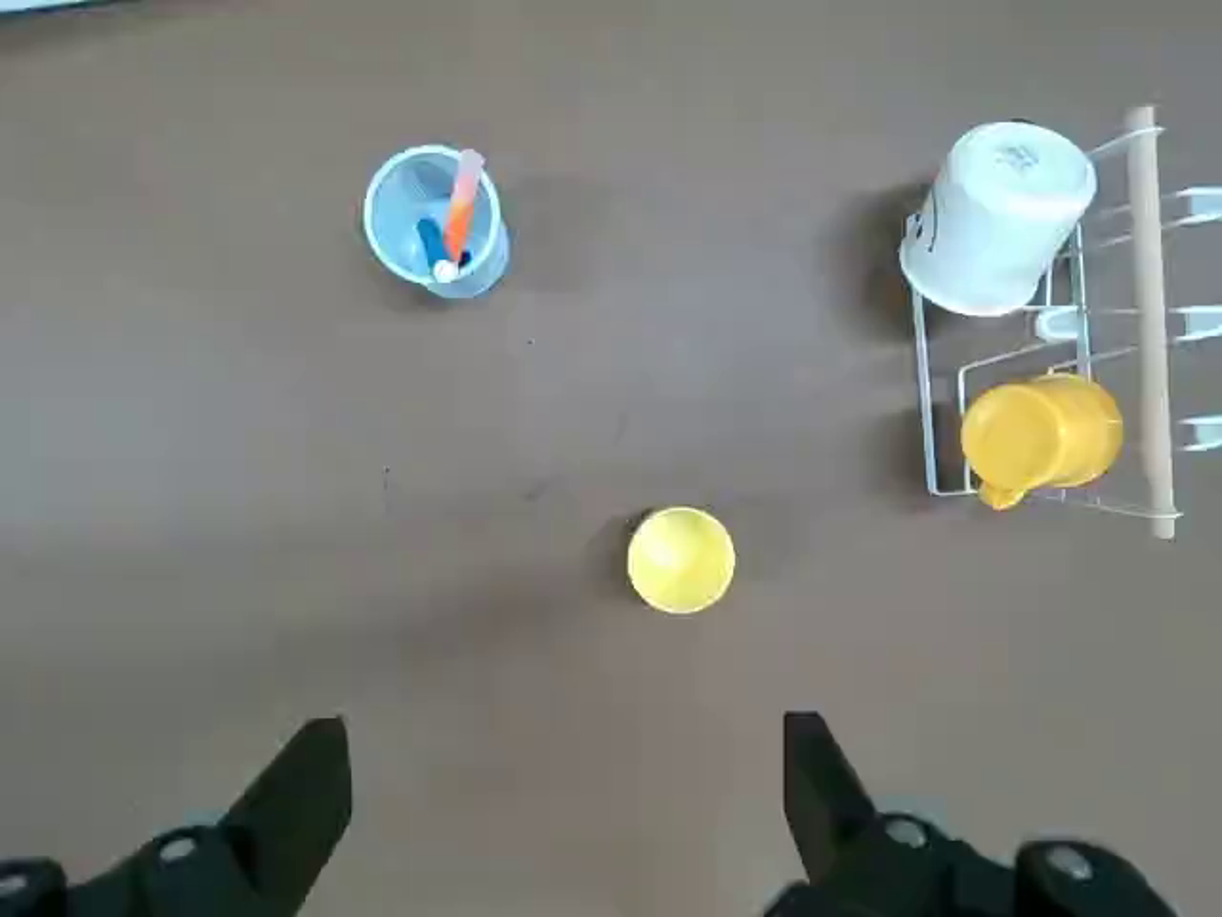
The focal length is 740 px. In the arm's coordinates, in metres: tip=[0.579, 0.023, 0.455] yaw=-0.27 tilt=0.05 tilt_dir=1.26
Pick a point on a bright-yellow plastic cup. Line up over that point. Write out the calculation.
Bright-yellow plastic cup: at (680, 553)
Where the gripper would land: (604, 491)
Offset right in the image ~ 0.057 m
Offset up in the image ~ -0.040 m
Image right, in the arm's axes = (cos(yaw), sin(yaw)) = (cos(-0.27), sin(-0.27)) = (0.964, -0.267)
Image up, in the arm's axes = (-sin(yaw), cos(yaw)) = (0.267, 0.964)
Move = offset right * image right + offset up * image up = 0.057 * (0.964, -0.267) + (-0.040) * (0.267, 0.964) = (0.044, -0.054) m
New position = tip + move = (0.579, 0.023) + (0.044, -0.054) = (0.623, -0.031) m
Distance to move = sqrt(0.044**2 + (-0.054)**2) = 0.070 m
Lined up already (within 0.02 m)? 0.070 >= 0.02, so no
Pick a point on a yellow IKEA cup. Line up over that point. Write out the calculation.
Yellow IKEA cup: at (1051, 430)
Where the gripper would land: (604, 491)
Offset right in the image ~ 0.268 m
Offset up in the image ~ 0.049 m
Image right, in the arm's axes = (cos(yaw), sin(yaw)) = (cos(-0.27), sin(-0.27)) = (0.964, -0.267)
Image up, in the arm's axes = (-sin(yaw), cos(yaw)) = (0.267, 0.964)
Move = offset right * image right + offset up * image up = 0.268 * (0.964, -0.267) + 0.049 * (0.267, 0.964) = (0.271, -0.024) m
New position = tip + move = (0.579, 0.023) + (0.271, -0.024) = (0.850, -0.001) m
Distance to move = sqrt(0.271**2 + (-0.024)**2) = 0.272 m
Lined up already (within 0.02 m)? 0.272 >= 0.02, so no
